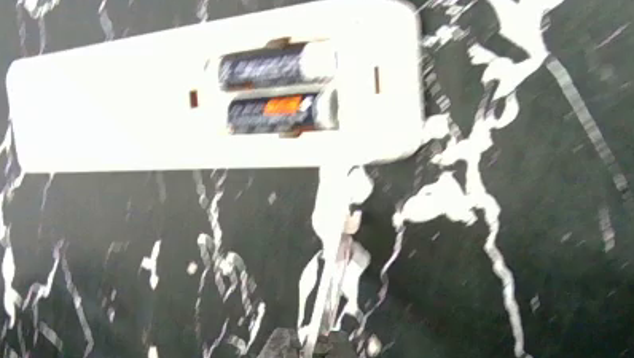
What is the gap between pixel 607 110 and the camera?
0.139m

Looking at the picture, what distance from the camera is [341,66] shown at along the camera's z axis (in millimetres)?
162

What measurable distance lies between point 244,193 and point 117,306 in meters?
0.083

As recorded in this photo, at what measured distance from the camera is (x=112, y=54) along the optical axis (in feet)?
0.666

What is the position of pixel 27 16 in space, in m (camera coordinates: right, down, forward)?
(-0.106, -0.059, 0.266)

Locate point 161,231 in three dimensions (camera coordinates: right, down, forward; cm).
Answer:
(-5.2, 1.8, 23.2)

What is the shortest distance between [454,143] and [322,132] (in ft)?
0.103

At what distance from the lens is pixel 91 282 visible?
0.862 ft

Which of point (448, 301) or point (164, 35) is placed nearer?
point (448, 301)

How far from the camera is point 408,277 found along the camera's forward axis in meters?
0.173

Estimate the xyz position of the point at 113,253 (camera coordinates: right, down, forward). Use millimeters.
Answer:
(-73, 27, 250)

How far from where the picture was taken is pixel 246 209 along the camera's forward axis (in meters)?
0.206

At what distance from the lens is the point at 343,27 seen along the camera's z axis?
0.522 ft

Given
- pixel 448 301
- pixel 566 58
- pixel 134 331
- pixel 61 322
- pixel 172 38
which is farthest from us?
pixel 61 322

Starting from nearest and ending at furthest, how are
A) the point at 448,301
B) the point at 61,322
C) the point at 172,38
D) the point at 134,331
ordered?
the point at 448,301, the point at 172,38, the point at 134,331, the point at 61,322

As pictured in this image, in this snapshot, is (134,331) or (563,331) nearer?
(563,331)

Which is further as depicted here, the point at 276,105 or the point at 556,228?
the point at 276,105

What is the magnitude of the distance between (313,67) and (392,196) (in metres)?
0.037

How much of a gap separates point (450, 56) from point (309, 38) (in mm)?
32

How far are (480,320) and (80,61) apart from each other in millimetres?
139

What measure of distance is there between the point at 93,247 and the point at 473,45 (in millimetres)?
166

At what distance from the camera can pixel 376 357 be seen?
182mm

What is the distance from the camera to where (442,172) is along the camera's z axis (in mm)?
164
